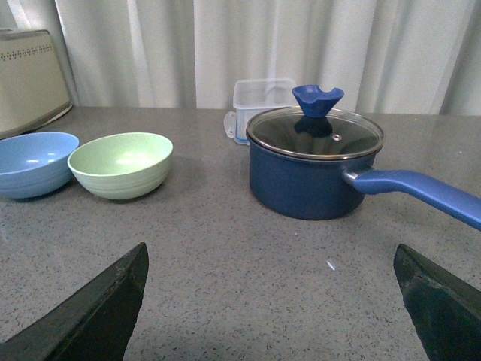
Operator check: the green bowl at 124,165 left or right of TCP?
For the green bowl at 124,165, it's left.
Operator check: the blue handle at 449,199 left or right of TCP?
For the blue handle at 449,199, it's right.
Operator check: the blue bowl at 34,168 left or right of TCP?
For the blue bowl at 34,168, it's left.
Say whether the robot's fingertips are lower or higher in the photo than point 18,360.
In the photo, the robot's fingertips appear higher than point 18,360.
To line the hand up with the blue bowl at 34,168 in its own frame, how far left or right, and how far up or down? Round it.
The alignment correction needed for the blue bowl at 34,168 in the end effector's frame is 26 cm left and 10 cm down.
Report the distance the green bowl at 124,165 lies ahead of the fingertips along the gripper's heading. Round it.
That'd be 33 cm.
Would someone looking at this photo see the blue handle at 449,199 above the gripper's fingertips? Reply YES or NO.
YES.
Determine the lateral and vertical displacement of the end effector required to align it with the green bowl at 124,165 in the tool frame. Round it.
To line the gripper up with the green bowl at 124,165 in its own frame, it should move 19 cm left and 14 cm down.
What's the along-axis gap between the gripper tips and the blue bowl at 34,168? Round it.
Something like 25 cm.
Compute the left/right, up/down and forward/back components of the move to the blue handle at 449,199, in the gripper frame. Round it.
It's 16 cm right, 6 cm down and 12 cm forward in the gripper's frame.
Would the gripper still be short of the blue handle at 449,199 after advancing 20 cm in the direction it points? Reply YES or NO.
NO.
